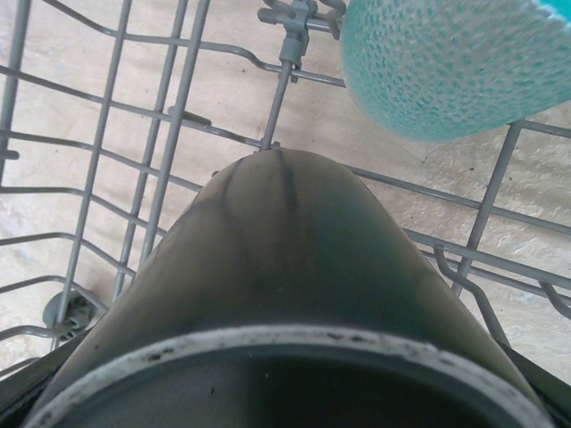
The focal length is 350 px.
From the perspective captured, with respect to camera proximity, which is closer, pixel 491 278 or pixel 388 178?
pixel 491 278

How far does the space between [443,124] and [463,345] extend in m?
0.077

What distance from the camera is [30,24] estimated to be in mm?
265

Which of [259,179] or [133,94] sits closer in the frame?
[259,179]

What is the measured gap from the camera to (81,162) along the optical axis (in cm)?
25.7

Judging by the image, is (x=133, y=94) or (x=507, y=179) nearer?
(x=507, y=179)

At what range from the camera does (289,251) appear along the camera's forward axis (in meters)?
0.063

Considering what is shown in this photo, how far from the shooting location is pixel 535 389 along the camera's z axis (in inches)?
2.44

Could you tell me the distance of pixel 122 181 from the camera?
0.248 metres

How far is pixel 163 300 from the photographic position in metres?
0.059

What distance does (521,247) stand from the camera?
0.600ft

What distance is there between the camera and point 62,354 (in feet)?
0.226

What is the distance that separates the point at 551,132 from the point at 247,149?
15.8 cm

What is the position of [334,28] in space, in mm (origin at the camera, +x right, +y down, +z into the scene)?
(24, -86, 163)

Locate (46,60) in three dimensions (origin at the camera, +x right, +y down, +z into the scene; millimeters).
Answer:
(-178, -114, 262)

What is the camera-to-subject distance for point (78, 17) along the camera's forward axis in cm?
18.9

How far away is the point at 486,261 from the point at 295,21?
14.1cm

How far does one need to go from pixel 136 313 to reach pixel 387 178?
0.163 meters

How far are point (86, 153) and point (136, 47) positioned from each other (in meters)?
0.084

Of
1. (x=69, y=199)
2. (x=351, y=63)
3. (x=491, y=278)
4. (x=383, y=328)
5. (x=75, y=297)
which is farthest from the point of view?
(x=69, y=199)

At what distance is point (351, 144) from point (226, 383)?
0.173 meters

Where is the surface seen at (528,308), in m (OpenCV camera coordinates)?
(0.129, 0.051, 0.184)

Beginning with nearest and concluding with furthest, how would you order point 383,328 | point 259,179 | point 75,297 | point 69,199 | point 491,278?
point 383,328, point 259,179, point 491,278, point 75,297, point 69,199
